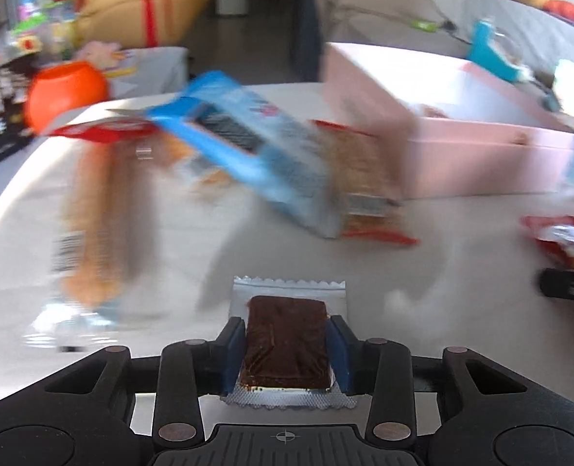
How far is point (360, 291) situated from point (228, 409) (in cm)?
9.9

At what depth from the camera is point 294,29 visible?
1892mm

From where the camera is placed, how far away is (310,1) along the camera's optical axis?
1.634 meters

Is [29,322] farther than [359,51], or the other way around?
[359,51]

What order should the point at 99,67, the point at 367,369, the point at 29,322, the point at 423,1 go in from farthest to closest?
the point at 423,1 → the point at 99,67 → the point at 29,322 → the point at 367,369

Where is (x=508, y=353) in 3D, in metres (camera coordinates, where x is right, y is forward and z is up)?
(0.125, 0.169, -0.067)

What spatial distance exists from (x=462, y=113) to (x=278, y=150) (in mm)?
308

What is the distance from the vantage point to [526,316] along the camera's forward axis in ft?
0.619

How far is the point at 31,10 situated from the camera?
2.139 m

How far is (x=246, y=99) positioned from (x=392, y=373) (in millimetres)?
236

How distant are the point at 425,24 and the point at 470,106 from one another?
4.114 feet

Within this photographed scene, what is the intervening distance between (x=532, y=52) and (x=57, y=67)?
152.2 centimetres

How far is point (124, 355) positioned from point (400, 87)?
426 millimetres

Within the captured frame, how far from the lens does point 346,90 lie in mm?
332

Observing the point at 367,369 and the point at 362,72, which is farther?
the point at 362,72

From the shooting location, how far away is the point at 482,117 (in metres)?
0.398

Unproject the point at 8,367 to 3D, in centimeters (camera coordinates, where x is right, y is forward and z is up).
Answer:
(-14.8, 14.1, -7.1)

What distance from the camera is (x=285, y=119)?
270 mm

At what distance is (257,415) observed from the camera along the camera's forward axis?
0.137 meters

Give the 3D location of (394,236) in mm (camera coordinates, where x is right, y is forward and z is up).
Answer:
(66, 219, -2)

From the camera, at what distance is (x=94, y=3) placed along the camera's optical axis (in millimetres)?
1281

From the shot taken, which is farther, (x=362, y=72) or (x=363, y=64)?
(x=363, y=64)

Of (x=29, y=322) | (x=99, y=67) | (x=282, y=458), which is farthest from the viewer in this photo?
(x=99, y=67)
